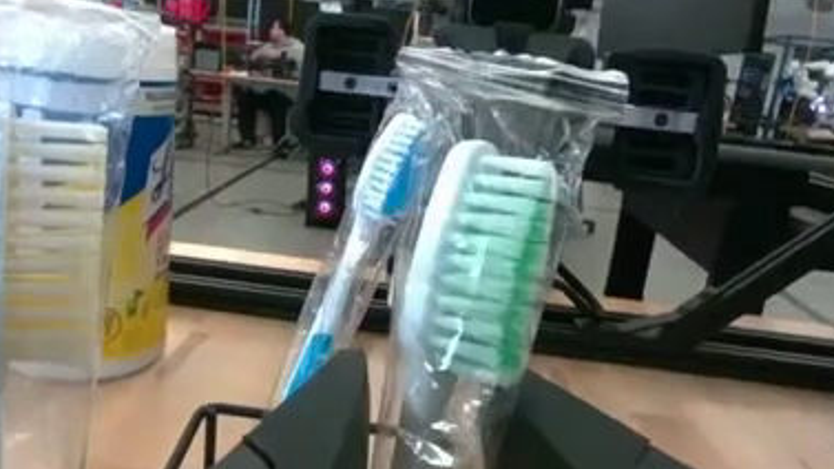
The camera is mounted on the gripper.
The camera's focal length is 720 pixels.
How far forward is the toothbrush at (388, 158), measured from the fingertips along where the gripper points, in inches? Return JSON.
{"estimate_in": 4}
